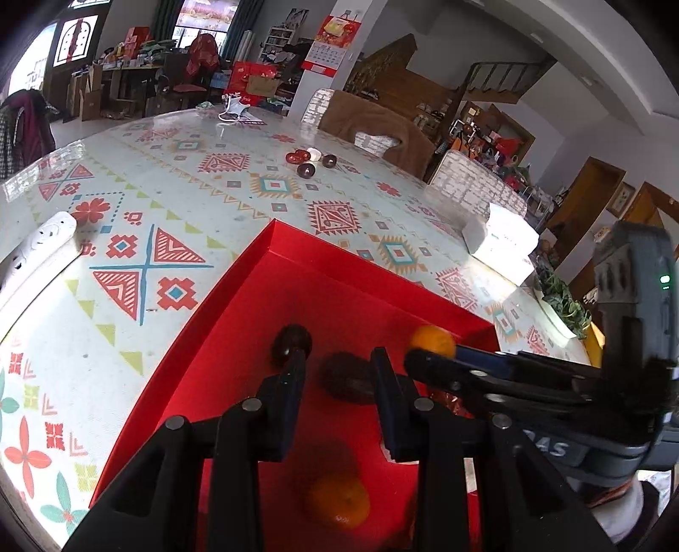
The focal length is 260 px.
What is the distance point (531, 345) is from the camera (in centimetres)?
31.3

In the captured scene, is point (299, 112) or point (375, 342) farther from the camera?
point (299, 112)

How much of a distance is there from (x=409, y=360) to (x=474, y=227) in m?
0.39

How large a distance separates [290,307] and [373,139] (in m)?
0.80

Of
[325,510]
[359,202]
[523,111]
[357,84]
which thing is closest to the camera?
[325,510]

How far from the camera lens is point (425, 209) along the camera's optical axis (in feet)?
1.59

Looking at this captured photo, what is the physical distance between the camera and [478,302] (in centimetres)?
32.4

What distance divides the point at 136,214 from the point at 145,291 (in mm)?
107

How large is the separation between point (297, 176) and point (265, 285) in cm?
23.4

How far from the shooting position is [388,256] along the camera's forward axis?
1.008 feet

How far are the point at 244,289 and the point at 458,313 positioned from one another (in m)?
0.19

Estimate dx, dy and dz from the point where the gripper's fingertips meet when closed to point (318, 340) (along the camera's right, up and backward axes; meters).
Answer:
(-0.014, -0.004, -0.056)

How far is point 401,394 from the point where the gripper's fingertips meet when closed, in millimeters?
51

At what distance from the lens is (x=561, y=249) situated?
8.380 feet

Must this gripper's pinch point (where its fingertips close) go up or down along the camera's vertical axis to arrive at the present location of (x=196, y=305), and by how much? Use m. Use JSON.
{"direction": "up", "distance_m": 0.021}

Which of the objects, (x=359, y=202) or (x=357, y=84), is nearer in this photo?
(x=359, y=202)

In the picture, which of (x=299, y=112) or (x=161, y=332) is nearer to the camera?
(x=161, y=332)

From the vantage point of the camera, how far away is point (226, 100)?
49.4 cm

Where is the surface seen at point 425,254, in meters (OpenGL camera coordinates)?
(0.122, 0.045, -0.351)

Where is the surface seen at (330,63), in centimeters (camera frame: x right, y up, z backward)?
(-7.4, 208.1, -177.5)

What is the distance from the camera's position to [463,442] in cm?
6.2

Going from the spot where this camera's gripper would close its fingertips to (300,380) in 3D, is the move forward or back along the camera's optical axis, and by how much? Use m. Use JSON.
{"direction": "back", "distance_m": 0.031}

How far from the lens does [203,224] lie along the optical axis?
0.738 feet

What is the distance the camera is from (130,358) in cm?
12.1

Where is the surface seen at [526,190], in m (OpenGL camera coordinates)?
(2.843, 1.461, -3.018)

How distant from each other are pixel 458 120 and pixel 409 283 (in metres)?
3.03

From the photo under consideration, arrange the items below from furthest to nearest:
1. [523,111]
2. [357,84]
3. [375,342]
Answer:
[523,111] → [357,84] → [375,342]
